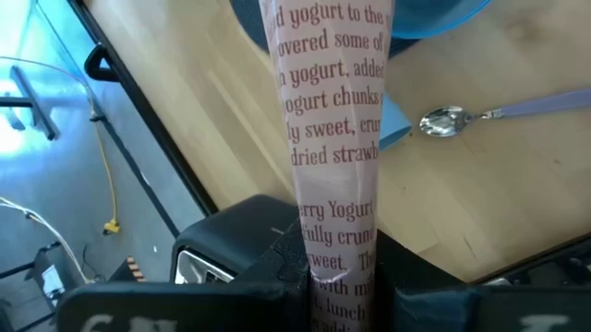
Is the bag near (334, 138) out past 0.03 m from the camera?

yes

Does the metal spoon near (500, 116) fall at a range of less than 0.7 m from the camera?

yes

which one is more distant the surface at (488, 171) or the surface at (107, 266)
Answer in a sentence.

I'd go with the surface at (107, 266).

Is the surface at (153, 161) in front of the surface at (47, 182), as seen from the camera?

yes

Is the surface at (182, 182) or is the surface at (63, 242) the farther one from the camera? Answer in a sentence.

The surface at (63, 242) is deeper.

